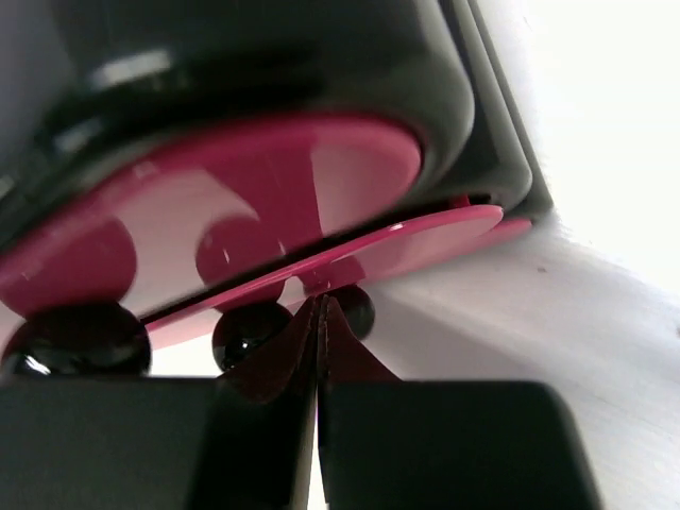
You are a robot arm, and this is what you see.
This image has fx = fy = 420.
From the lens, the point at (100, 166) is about 5 centimeters away.
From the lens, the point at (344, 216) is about 8 centimeters away.
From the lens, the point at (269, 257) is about 10 centimeters away.
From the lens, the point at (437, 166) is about 7 centimeters away.
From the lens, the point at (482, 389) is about 3 centimeters away.
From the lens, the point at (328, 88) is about 5 centimeters away.
